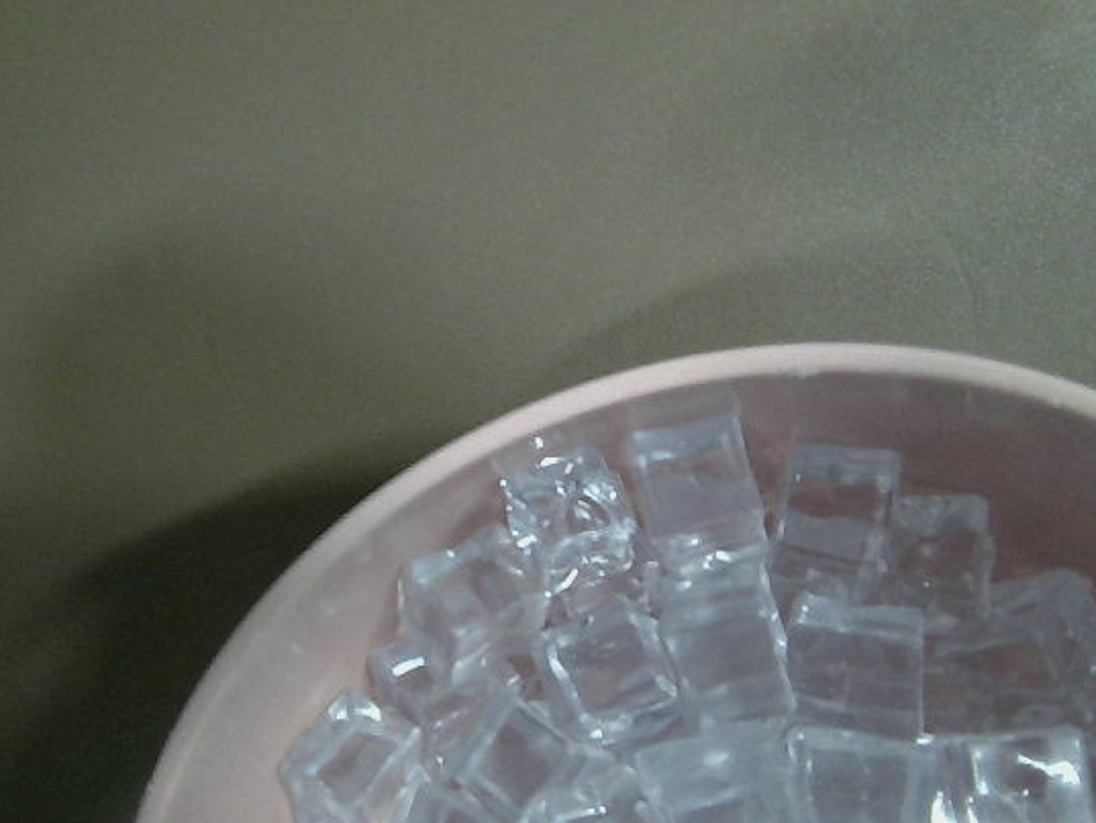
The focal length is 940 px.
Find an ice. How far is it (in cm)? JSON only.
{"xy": [852, 654], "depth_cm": 17.7}
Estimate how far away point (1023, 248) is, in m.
0.214
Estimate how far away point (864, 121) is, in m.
0.211
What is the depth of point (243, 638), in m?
0.129
